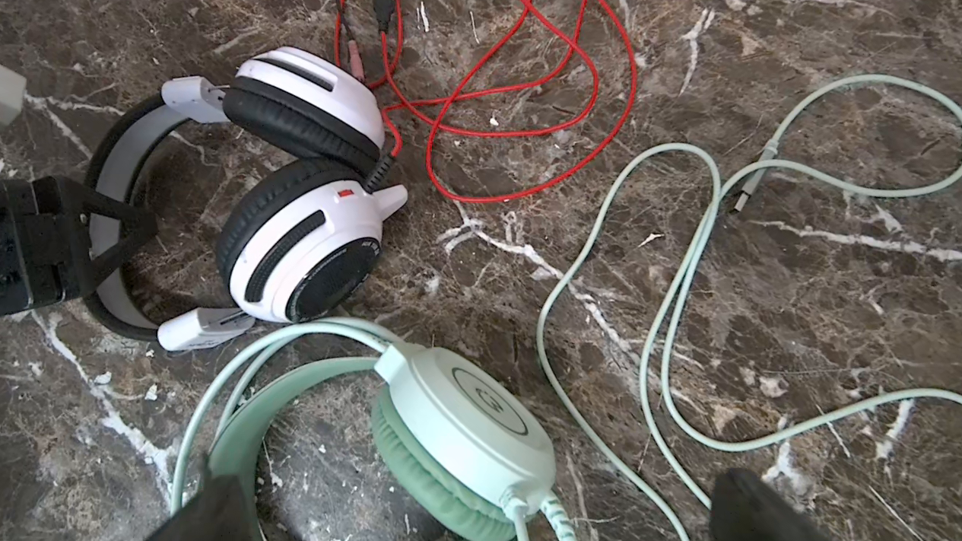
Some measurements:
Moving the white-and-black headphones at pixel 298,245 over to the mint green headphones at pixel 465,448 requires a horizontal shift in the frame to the right.
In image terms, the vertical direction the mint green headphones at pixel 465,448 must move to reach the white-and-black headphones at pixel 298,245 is up.
